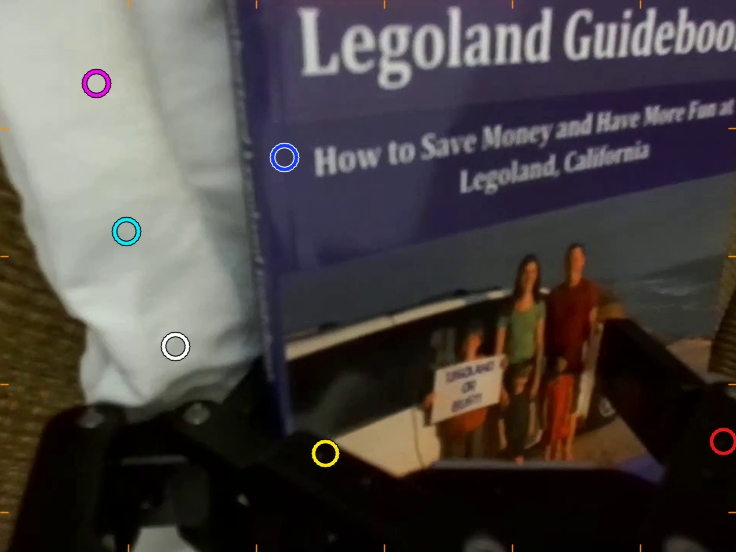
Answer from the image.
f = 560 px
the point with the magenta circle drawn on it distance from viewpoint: 9 cm.
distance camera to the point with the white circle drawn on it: 11 cm.
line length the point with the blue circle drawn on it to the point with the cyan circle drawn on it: 3 cm.
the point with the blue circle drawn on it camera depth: 9 cm.
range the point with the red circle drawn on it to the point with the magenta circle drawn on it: 12 cm.
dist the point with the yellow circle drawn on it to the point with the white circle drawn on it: 4 cm.
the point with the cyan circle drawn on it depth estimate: 10 cm.
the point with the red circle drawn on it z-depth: 10 cm.
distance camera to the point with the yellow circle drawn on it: 9 cm.
